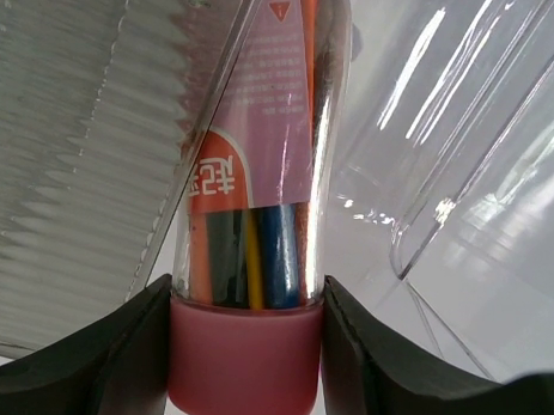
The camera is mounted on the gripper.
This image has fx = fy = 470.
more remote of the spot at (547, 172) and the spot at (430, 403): the spot at (547, 172)
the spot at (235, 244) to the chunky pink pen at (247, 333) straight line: 21 millimetres
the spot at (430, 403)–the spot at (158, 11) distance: 85 millimetres
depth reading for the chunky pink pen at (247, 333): 110 millimetres
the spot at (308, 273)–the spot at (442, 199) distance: 249 millimetres
